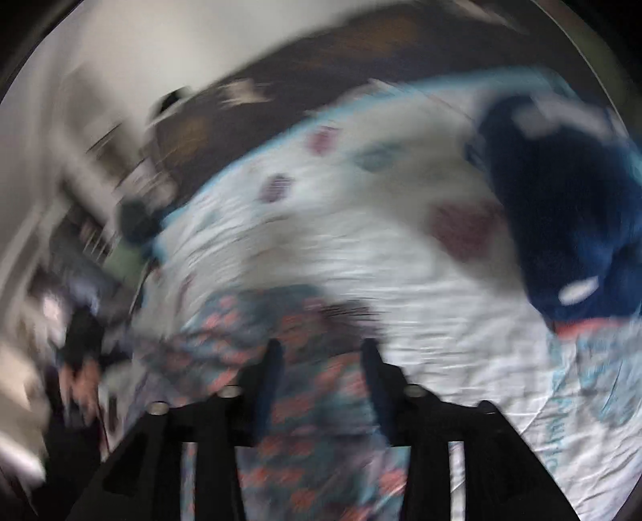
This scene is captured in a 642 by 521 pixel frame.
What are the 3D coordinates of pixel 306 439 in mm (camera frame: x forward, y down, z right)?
(148, 110, -11)

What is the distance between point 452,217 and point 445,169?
20.6 centimetres

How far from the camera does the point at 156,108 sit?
34.22 inches

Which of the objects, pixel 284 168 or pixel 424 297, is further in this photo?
pixel 284 168

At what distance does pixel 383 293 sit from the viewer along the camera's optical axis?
0.202 metres

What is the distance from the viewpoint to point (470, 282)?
0.551 feet

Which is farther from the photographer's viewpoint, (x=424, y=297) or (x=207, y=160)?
(x=207, y=160)

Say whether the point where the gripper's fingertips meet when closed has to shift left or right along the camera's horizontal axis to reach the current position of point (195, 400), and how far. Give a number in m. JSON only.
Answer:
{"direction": "left", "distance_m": 0.136}

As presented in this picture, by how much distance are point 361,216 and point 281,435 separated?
9.63 inches

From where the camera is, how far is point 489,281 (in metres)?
0.160

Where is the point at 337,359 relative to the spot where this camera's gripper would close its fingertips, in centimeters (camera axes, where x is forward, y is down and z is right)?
(5.1, 2.2, 1.0)

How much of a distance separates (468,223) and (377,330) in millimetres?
136

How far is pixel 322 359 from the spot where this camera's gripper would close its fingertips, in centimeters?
6.0

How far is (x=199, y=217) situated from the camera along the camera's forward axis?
0.758m

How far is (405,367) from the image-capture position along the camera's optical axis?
0.155 metres

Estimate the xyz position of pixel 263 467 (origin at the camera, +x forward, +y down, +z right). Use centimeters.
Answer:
(14.4, 13.9, -4.5)

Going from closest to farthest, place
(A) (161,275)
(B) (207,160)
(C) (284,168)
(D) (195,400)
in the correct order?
(D) (195,400)
(C) (284,168)
(A) (161,275)
(B) (207,160)

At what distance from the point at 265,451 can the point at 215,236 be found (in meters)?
0.562

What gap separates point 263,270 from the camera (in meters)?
0.296

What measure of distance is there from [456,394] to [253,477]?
158 millimetres

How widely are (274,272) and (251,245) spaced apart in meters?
0.130

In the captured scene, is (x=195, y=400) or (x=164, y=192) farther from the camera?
(x=164, y=192)

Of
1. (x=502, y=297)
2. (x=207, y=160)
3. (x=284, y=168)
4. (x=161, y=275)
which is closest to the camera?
(x=502, y=297)

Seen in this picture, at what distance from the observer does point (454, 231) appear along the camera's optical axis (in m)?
0.206

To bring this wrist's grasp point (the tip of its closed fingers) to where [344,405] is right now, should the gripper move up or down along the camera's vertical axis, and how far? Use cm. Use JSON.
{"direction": "down", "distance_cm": 4.8}

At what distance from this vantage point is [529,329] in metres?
0.123

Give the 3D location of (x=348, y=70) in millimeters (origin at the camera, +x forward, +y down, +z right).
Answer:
(525, -616, 75)
